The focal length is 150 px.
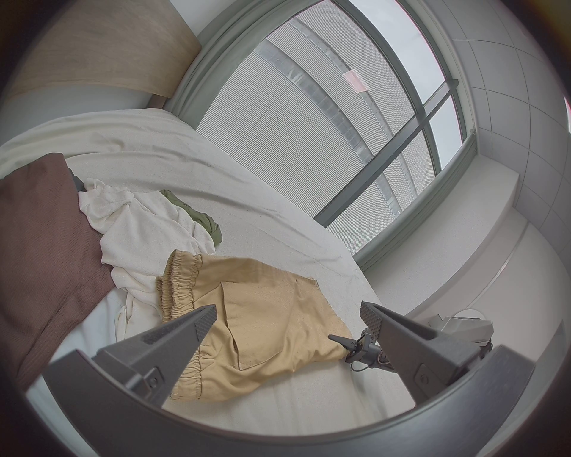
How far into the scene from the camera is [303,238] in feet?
2.490

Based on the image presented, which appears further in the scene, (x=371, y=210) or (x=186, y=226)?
(x=371, y=210)

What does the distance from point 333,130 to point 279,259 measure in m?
1.138

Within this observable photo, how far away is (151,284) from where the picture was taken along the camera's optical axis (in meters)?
0.138

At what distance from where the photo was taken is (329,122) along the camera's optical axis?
102.7 centimetres

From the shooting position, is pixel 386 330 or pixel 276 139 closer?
pixel 386 330

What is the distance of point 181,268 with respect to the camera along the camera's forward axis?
5.45 inches

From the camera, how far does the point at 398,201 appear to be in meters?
1.482

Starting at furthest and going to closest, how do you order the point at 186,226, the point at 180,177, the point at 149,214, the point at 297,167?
the point at 297,167, the point at 180,177, the point at 186,226, the point at 149,214

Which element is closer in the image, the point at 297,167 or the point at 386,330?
the point at 386,330

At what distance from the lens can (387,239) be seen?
1654mm

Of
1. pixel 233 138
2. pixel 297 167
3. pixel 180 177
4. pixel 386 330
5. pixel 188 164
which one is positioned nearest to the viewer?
pixel 386 330

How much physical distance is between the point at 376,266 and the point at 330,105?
6.368ft

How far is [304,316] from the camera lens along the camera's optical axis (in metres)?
0.329

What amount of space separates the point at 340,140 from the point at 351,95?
1.270 ft

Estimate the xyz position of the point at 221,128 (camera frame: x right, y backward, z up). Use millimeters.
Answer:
(-440, -902, 693)

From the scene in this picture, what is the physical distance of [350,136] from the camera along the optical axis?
111.8cm

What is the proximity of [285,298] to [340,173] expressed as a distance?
1309 mm

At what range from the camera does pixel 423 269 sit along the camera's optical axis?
1.429 metres

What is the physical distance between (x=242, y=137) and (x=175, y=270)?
1.101m

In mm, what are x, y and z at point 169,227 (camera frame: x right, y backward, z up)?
(-181, -206, 2)

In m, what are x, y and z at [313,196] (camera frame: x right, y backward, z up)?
(0.264, -1.387, 0.300)

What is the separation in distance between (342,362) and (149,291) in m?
0.447
